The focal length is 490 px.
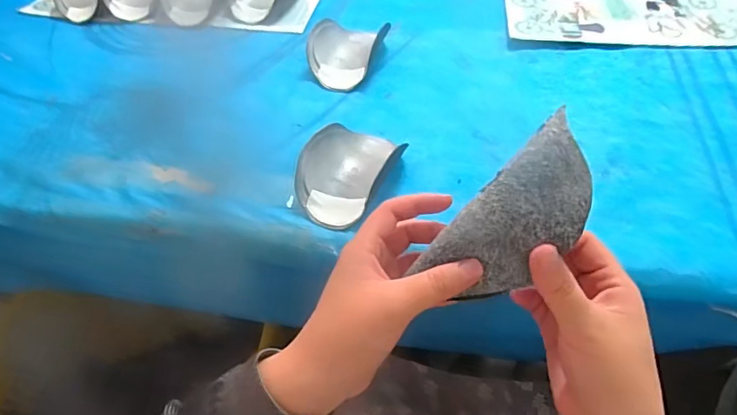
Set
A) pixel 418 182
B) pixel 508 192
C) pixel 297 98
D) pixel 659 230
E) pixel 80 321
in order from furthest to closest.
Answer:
pixel 80 321 → pixel 297 98 → pixel 418 182 → pixel 659 230 → pixel 508 192

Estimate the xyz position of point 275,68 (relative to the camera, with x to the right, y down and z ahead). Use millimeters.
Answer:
(-140, -209, 740)

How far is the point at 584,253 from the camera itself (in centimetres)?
31.9

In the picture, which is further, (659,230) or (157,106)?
(157,106)

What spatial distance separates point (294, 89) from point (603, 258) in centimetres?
50.4

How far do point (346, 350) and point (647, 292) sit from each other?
31.4cm

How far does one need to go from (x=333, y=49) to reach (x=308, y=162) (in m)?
0.237

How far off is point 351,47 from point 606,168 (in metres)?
0.374

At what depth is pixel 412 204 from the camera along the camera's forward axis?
13.28 inches

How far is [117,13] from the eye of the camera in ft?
2.799

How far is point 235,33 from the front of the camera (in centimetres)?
81.5

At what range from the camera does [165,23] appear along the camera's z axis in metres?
0.872

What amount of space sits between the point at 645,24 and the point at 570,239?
1.934 ft

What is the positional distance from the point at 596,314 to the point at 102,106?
2.308 ft

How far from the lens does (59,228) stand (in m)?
0.564

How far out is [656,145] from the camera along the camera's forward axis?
1.834ft

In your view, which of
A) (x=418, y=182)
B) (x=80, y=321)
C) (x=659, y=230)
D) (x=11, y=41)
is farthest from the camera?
(x=80, y=321)

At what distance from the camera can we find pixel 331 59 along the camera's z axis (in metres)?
0.684

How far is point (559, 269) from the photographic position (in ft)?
0.911

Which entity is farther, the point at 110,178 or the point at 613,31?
the point at 613,31

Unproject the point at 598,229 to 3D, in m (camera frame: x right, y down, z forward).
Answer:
(0.223, 0.021, 0.480)

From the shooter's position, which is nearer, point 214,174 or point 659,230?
point 659,230

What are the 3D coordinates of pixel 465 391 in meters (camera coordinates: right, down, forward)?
(0.130, 0.246, 0.654)
